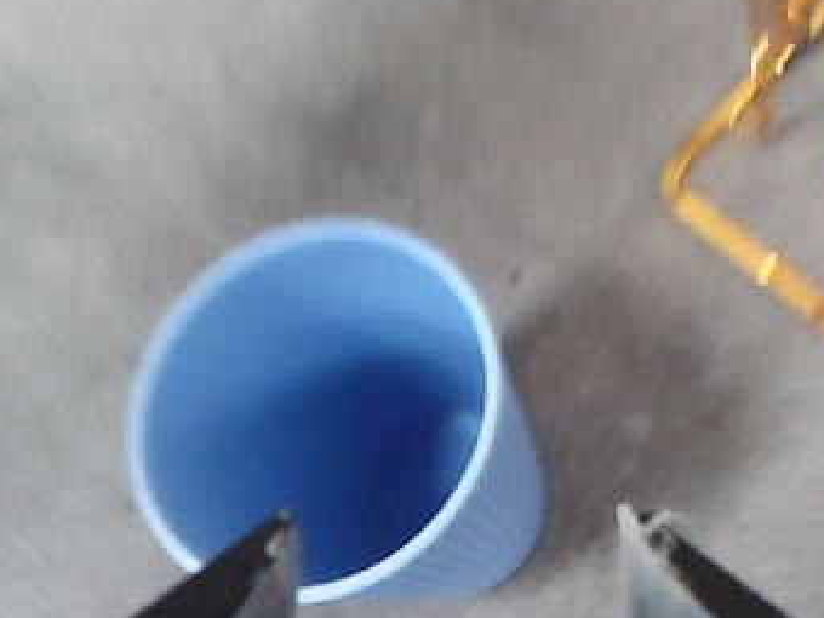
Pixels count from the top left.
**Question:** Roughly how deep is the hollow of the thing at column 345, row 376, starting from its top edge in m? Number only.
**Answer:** 0.103

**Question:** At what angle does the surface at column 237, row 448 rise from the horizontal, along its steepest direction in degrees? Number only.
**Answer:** 80

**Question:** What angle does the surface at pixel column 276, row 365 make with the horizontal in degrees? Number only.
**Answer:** 82

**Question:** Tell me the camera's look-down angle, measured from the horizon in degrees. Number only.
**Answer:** 61

